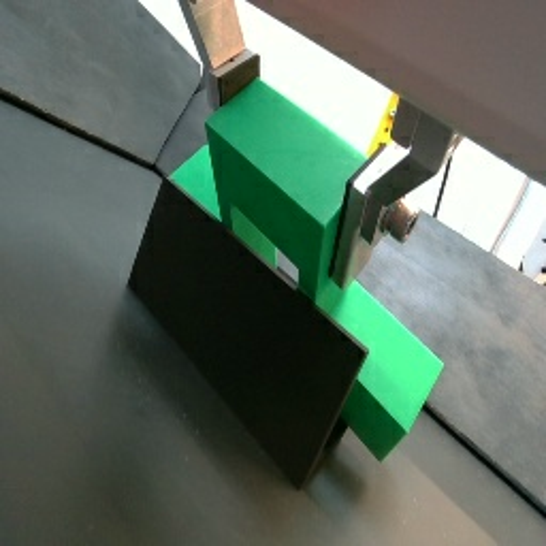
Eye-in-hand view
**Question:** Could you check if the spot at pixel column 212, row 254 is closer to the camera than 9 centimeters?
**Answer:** No

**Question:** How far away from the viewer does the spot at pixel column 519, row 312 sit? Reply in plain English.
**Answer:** Looking through the camera, the spot at pixel column 519, row 312 is about 36.7 centimeters away.

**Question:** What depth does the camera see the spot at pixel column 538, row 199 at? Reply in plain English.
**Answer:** The depth of the spot at pixel column 538, row 199 is 45.5 centimeters.

